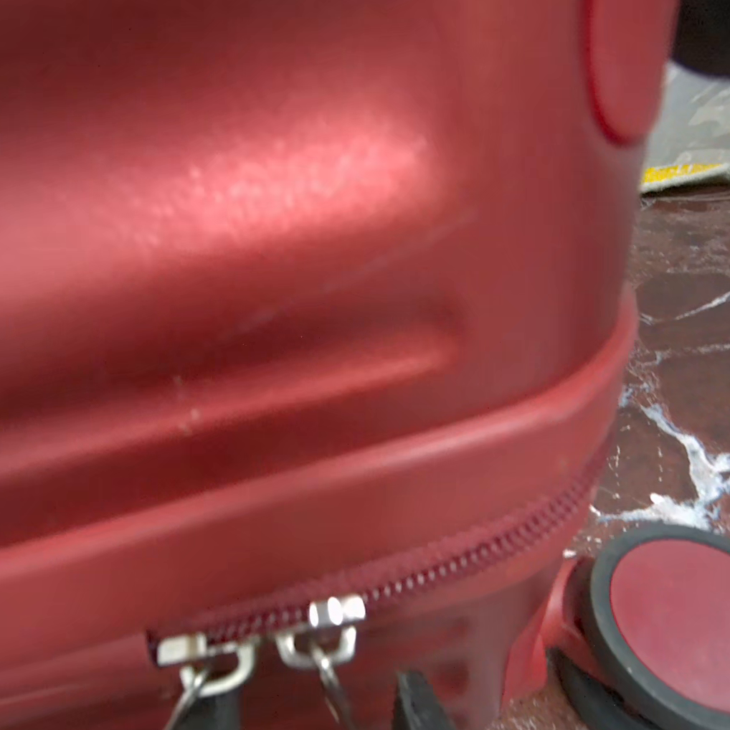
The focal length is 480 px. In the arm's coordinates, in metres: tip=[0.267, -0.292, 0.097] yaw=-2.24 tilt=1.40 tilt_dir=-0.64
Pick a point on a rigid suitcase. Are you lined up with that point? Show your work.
Rigid suitcase: at (77, 295)
Spot straight below the gripper: (316, 696)
Offset right in the image ≈ -0.012 m
Offset up in the image ≈ 0.006 m
Image right, in the arm's axes = (cos(yaw), sin(yaw)) = (cos(-2.24), sin(-2.24)) = (-0.620, -0.784)
Image up, in the arm's axes = (-sin(yaw), cos(yaw)) = (0.784, -0.620)
Move = offset right × image right + offset up × image up = -0.012 × (-0.620, -0.784) + 0.006 × (0.784, -0.620) = (0.012, 0.006) m
Target = tip + move = (0.267, -0.292) + (0.012, 0.006) = (0.279, -0.286) m
Length of the move = √(0.012² + 0.006²) = 0.013 m
Lined up (within 0.02 m)? 0.013 < 0.02, so yes
